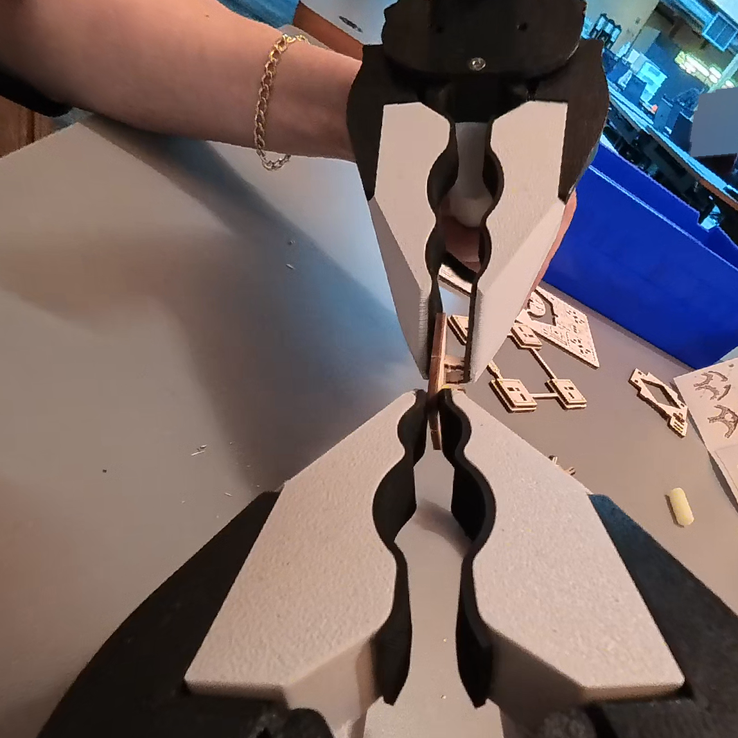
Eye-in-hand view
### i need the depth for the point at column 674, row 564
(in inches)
approximately 2.8 inches

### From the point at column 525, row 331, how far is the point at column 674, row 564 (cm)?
approximately 32.8 centimeters

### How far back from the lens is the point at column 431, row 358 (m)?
approximately 0.163 meters

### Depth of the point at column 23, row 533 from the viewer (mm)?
approximately 154 millimeters

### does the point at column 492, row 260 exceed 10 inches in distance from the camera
no

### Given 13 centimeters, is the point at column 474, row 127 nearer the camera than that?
no

